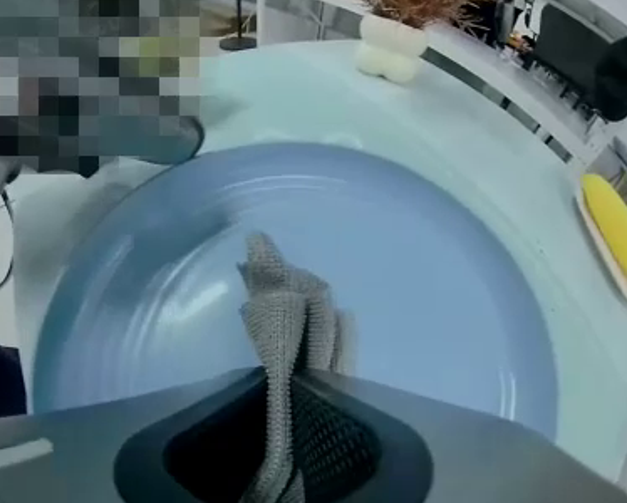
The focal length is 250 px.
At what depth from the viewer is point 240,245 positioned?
0.15m

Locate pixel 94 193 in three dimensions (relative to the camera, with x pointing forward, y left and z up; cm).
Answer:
(14.6, 16.4, 4.3)

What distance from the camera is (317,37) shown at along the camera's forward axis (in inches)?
70.92

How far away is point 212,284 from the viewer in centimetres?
13.3

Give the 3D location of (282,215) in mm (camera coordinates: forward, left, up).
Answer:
(159, 20, 23)

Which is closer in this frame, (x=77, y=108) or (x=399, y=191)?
(x=77, y=108)

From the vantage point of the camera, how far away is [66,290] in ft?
0.27

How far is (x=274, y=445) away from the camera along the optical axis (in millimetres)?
91

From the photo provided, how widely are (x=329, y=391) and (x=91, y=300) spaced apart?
0.11m

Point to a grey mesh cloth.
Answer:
(285, 361)

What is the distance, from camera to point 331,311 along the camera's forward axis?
0.407 ft

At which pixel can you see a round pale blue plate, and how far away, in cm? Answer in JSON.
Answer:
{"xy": [416, 294], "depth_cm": 15.1}

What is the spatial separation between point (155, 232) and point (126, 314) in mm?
46

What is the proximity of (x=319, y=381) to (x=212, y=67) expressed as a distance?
1.189 ft

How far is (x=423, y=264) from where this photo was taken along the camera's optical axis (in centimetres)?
15.9

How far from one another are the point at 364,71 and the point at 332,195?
10.84 inches

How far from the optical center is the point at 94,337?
91mm

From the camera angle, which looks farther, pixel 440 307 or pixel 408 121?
pixel 408 121

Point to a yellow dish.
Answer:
[621,233]

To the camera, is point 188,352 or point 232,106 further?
point 232,106
